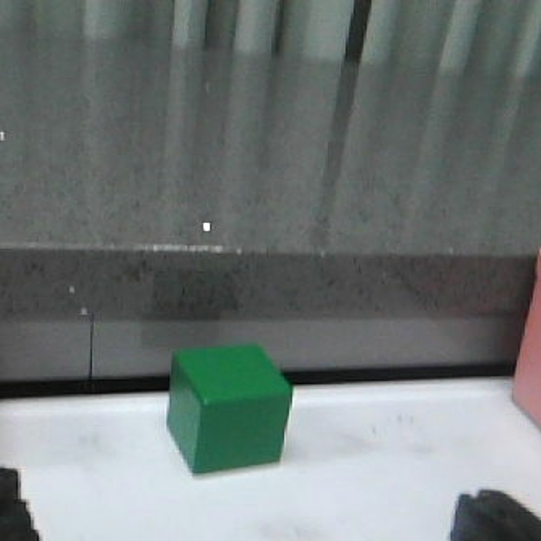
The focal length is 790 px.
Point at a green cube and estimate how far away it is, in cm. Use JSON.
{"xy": [228, 391], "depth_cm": 38.6}
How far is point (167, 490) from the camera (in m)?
0.391
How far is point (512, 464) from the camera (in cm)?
44.7
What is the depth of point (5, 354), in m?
0.431
